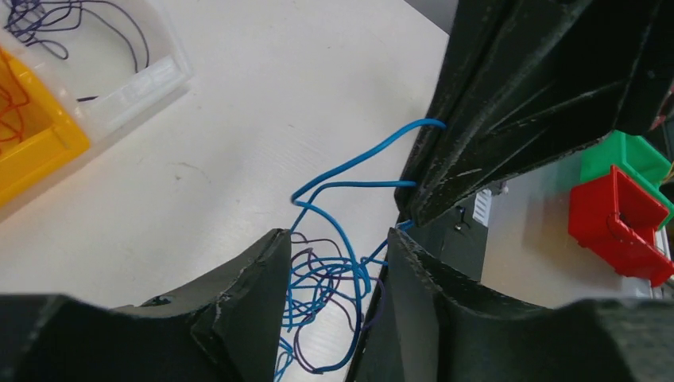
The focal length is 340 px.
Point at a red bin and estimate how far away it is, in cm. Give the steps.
Location: (616, 214)
Edges: (601, 257), (652, 196)
Span in the image = √((652 − 601)² + (257 − 196)²) = 80 px
Real span ≈ 12.4 cm
Depth = focal length × real span ÷ span in the image = 340 × 12.4 ÷ 80 = 52.7 cm
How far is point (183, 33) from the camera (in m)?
0.39
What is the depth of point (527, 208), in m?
0.55
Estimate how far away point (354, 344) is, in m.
0.35
